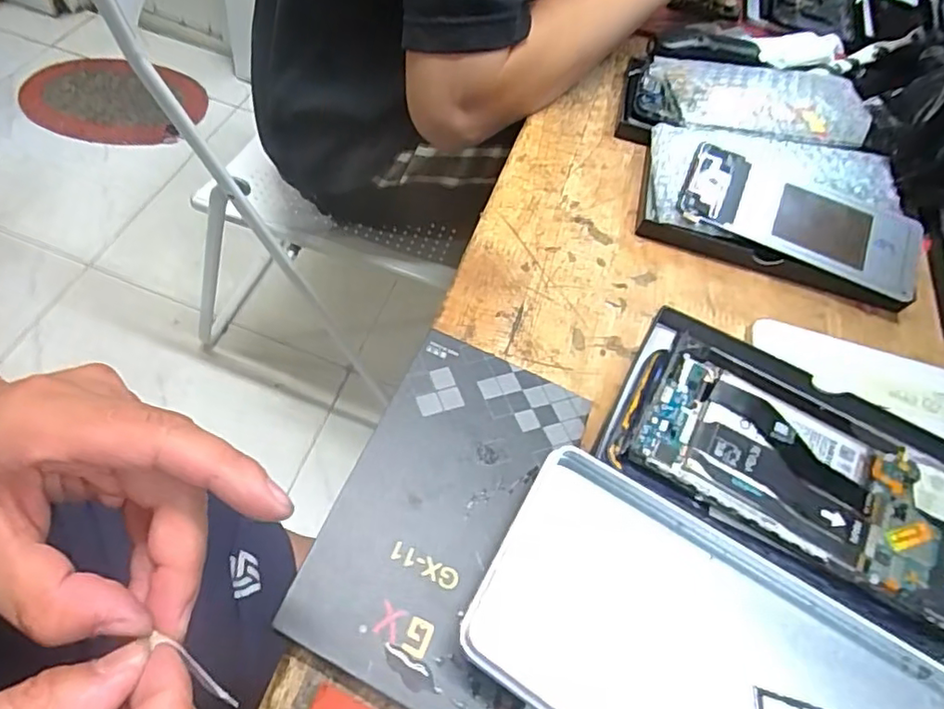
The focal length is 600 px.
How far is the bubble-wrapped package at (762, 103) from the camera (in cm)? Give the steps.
Edge pixels: (626, 92), (869, 112)
Actual size ≈ 18.7 cm
Size in pixels = √((869 - 626)² + (112 - 92)²) = 244 px
Distance = focal length · actual size / size in pixels = 600 · 18.7 / 244 = 46.0 cm
